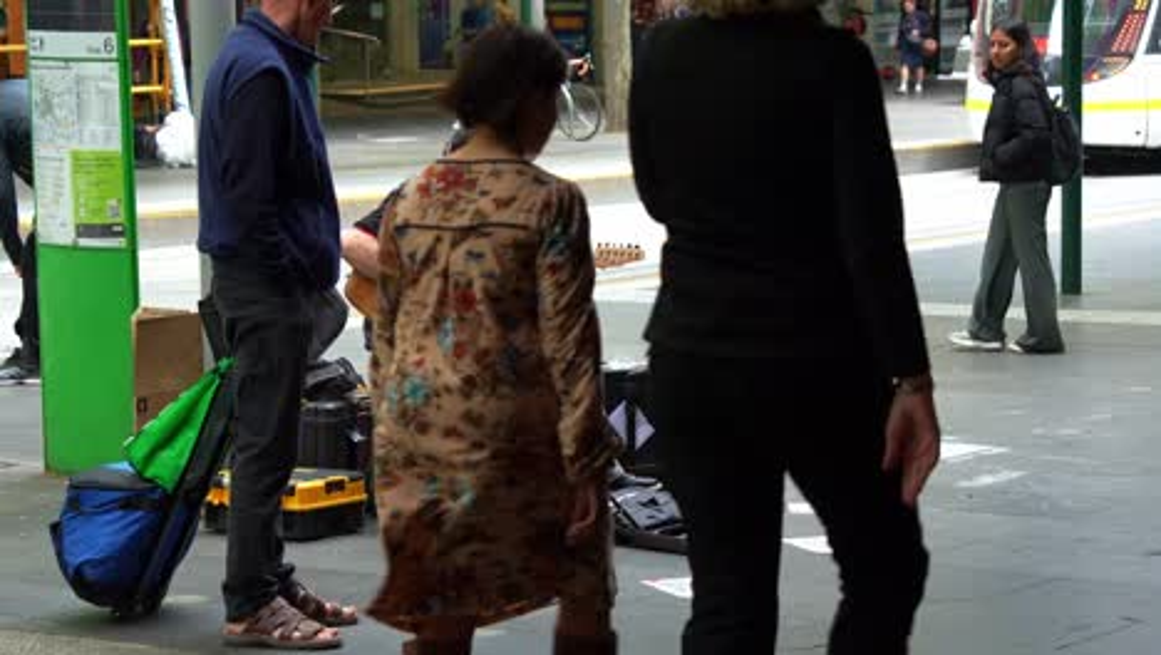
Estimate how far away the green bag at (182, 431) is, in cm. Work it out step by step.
Edge pixels: (227, 358), (161, 488)
True size ≈ 39.9 cm
Size in pixels = √((227 - 161)² + (488 - 358)²) = 146 px
Focal length ≈ 3200 px
Depth = focal length · true size / size in pixels = 3200 · 39.9 / 146 = 874.5 cm
